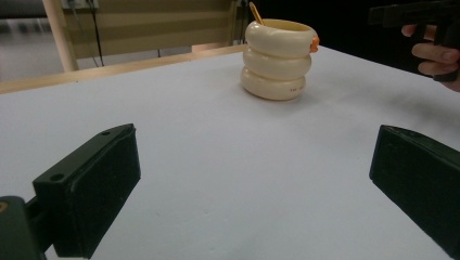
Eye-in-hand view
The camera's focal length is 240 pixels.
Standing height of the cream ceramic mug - 98 millimetres
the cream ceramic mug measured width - 97 millimetres
